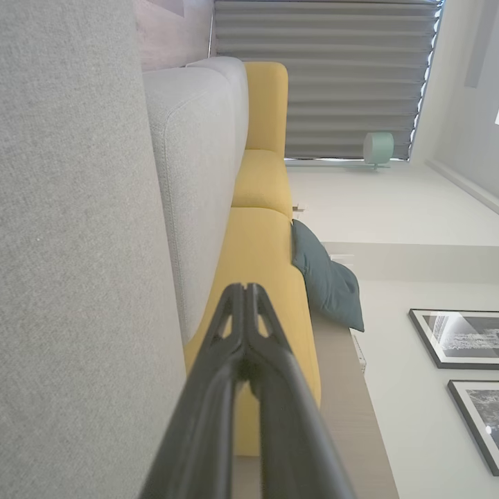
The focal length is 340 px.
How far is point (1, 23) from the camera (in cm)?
15.4
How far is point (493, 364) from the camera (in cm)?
156.0
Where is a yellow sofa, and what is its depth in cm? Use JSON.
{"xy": [256, 257], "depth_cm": 130.2}
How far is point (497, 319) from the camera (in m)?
1.83
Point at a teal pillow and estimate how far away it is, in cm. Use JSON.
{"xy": [328, 281], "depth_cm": 139.6}
